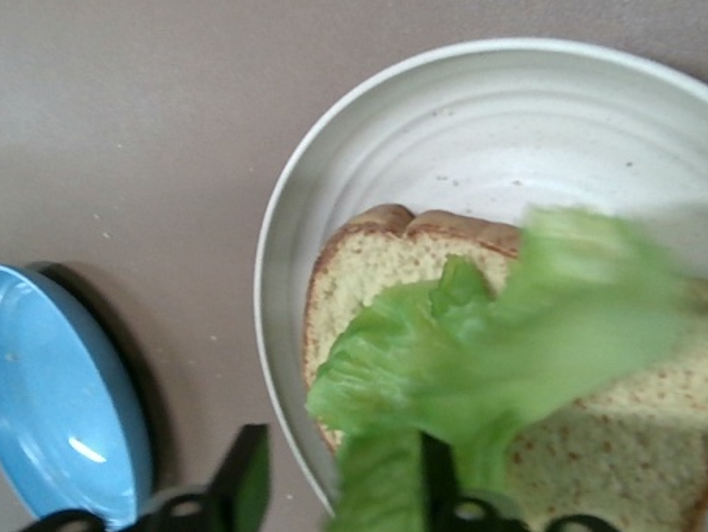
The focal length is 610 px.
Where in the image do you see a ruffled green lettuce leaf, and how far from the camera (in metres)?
[507,351], 0.147 metres

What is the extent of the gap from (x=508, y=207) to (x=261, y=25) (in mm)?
122

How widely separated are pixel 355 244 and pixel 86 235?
211 mm

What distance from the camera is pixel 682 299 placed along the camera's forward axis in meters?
0.14

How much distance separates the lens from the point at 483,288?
0.566 ft

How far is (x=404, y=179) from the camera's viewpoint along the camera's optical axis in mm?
197

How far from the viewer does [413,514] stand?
0.461 feet

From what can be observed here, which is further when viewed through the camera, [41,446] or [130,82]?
[41,446]

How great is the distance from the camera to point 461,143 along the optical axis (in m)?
0.18

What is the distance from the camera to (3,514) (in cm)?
55.4

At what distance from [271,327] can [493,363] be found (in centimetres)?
11.1

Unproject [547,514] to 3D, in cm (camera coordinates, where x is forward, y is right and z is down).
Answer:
(18.1, 5.8, 7.4)

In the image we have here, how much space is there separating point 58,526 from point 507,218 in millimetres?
137

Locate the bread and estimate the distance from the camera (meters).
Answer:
(632, 404), 0.157 meters

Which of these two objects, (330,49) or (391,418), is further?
(330,49)

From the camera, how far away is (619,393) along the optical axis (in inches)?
6.23

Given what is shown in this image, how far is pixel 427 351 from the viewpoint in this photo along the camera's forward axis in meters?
0.16

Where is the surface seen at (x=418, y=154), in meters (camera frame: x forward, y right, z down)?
(0.190, 0.020, -0.036)

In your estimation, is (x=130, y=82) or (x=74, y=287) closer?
(x=130, y=82)
